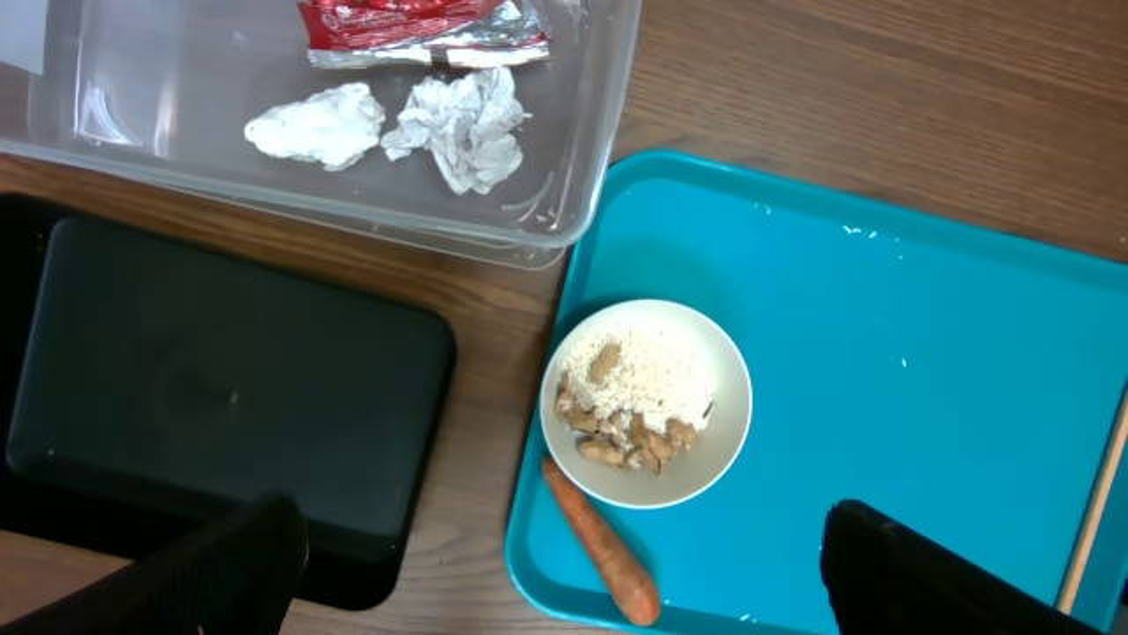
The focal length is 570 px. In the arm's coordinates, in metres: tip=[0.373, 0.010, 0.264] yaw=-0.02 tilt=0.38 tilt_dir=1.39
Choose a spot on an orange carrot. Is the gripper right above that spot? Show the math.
Orange carrot: at (628, 581)
Spot straight below the gripper: (537, 338)
Error right in the image ≈ 0.057 m
Error up in the image ≈ -0.147 m
Image right, in the arm's axes = (cos(yaw), sin(yaw)) = (cos(-0.02), sin(-0.02)) = (1.000, -0.020)
Image up, in the arm's axes = (-sin(yaw), cos(yaw)) = (0.020, 1.000)
Move = error right × image right + error up × image up = 0.057 × (1.000, -0.020) + (-0.147) × (0.020, 1.000) = (0.054, -0.148) m
Target = tip + move = (0.373, 0.010) + (0.054, -0.148) = (0.427, -0.138) m
Length of the move = √(0.054² + (-0.148)²) = 0.158 m
Lined up (within 0.02 m)? 0.158 ≥ 0.02, so no
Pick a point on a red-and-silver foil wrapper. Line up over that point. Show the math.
Red-and-silver foil wrapper: at (467, 34)
Spot straight below the gripper: (537, 338)
Error right in the image ≈ -0.038 m
Error up in the image ≈ 0.167 m
Image right, in the arm's axes = (cos(yaw), sin(yaw)) = (cos(-0.02), sin(-0.02)) = (1.000, -0.020)
Image up, in the arm's axes = (-sin(yaw), cos(yaw)) = (0.020, 1.000)
Move = error right × image right + error up × image up = -0.038 × (1.000, -0.020) + 0.167 × (0.020, 1.000) = (-0.035, 0.168) m
Target = tip + move = (0.373, 0.010) + (-0.035, 0.168) = (0.338, 0.178) m
Length of the move = √((-0.035)² + 0.168²) = 0.172 m
Lined up before moving (within 0.02 m)? 0.172 ≥ 0.02, so no
